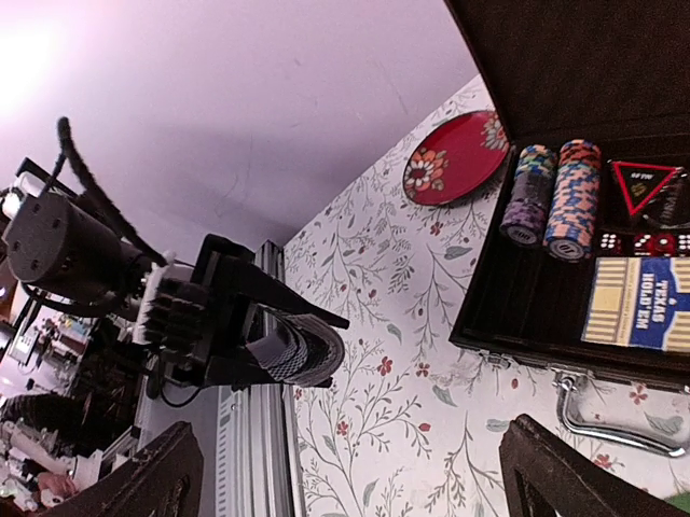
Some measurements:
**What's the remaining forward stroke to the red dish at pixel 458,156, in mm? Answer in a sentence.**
Measured along the approach axis, the fingertips are short of the red dish at pixel 458,156 by 384mm.

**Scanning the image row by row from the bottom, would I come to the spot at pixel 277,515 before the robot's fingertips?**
Yes.

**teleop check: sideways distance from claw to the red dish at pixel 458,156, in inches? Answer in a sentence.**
For the fingers to line up with the red dish at pixel 458,156, the hand should shift 5.5in to the right.

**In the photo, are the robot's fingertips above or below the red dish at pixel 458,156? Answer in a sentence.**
In the photo, the robot's fingertips are below the red dish at pixel 458,156.

